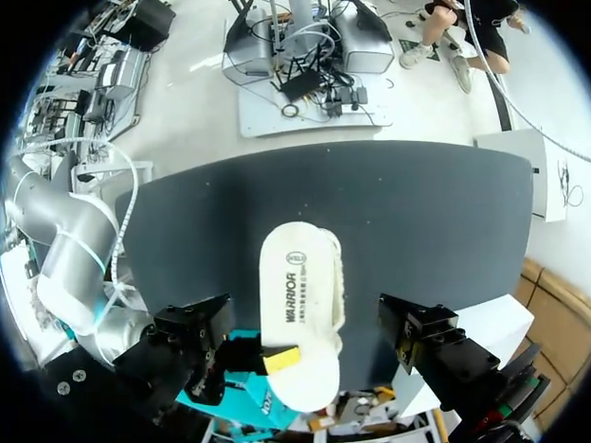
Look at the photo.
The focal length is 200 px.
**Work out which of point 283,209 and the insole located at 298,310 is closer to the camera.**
the insole located at 298,310

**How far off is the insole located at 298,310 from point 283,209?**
approximately 19.9 centimetres

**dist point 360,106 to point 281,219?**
approximately 80.9 centimetres

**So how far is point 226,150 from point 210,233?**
approximately 84.5 centimetres

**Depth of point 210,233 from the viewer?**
approximately 37.2 centimetres

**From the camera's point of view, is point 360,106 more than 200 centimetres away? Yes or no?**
no

